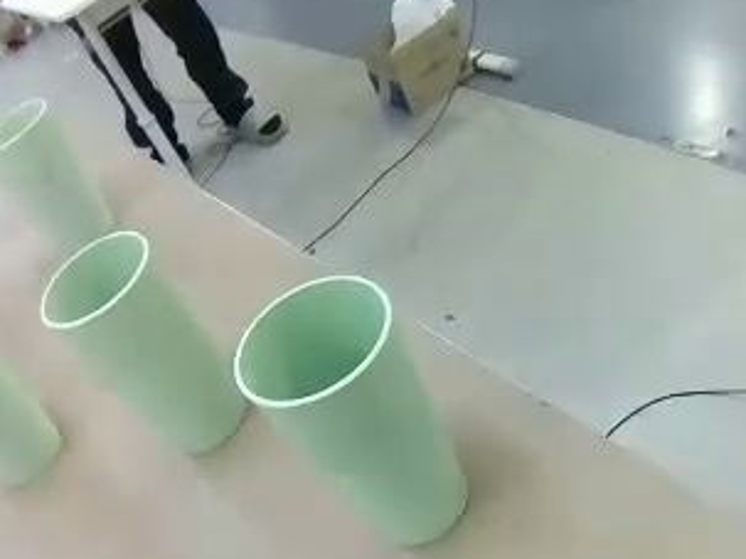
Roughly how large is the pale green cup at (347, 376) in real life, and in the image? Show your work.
True size ≈ 16.7 cm
Endpoints: (273, 302), (466, 496)
Apparent size = sqrt((466 - 273)^2 + (496 - 302)^2) = 274 px
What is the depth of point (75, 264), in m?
0.593
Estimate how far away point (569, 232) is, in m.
2.126
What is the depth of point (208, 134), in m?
3.042
